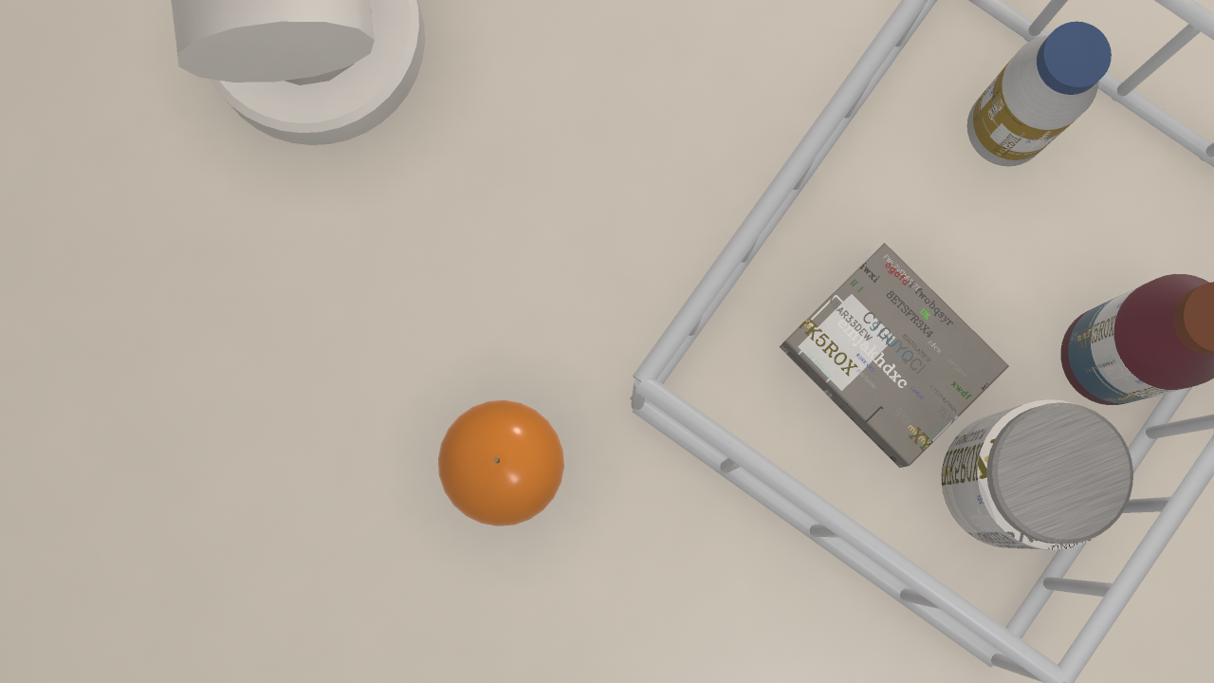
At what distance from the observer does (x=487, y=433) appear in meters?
0.811

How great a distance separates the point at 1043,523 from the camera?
74.9cm

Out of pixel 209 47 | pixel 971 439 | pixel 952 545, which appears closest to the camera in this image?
pixel 209 47

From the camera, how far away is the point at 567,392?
86.8 centimetres

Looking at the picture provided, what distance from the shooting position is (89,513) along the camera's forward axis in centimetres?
86.2

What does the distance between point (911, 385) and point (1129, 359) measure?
11.2 cm

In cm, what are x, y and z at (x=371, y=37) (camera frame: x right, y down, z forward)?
(-10.4, -13.4, 74.6)

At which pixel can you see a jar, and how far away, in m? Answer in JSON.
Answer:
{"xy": [1038, 476], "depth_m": 0.751}

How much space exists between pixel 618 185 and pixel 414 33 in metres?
0.130

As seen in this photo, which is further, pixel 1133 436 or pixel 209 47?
pixel 1133 436

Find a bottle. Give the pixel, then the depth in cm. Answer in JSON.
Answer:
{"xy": [1039, 94], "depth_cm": 77.3}

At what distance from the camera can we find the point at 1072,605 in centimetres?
85.5

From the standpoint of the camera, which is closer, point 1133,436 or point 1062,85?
point 1062,85

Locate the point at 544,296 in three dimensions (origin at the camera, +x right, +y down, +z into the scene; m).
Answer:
(-0.032, -0.023, 0.874)

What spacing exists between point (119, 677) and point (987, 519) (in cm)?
43.7

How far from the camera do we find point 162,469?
865 mm

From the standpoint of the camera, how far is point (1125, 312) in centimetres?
76.4

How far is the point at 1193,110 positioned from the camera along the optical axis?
884mm

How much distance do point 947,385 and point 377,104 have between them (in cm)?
31.8
